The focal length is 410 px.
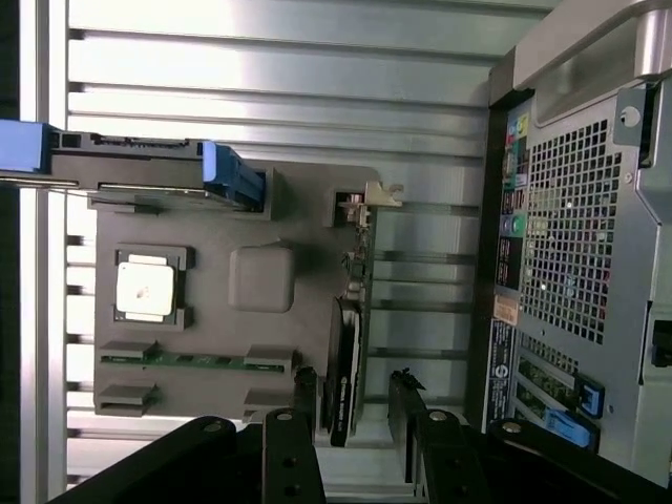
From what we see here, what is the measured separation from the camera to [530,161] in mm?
275

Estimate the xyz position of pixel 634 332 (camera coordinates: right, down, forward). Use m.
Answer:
(0.128, 0.032, 0.175)

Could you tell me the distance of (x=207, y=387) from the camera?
33.2 centimetres

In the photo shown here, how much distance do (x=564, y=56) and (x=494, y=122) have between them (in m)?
0.092

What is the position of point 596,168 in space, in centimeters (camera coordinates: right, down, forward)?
(13.2, -4.4, 20.6)

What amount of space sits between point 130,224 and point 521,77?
0.978 feet

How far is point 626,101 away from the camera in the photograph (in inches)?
6.99

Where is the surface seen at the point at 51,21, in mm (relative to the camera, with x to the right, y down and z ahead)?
(-220, -183, 317)

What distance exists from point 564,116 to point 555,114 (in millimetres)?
10

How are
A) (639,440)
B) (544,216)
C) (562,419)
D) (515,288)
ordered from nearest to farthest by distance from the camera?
(639,440) → (562,419) → (544,216) → (515,288)

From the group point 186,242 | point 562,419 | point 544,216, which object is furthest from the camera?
point 186,242

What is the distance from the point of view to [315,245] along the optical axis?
32.7 centimetres

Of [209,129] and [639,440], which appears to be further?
[209,129]

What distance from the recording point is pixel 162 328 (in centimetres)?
31.6

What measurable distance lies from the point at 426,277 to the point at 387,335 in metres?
0.057

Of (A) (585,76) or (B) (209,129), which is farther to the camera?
(B) (209,129)

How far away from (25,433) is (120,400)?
10.4 cm

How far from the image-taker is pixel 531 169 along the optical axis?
0.273 meters

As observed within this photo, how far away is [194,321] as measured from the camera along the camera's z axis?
12.91 inches

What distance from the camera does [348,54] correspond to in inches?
12.63

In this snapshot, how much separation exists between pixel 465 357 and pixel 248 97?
0.273 metres

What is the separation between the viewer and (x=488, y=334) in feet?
1.060

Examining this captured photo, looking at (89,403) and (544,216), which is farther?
(89,403)
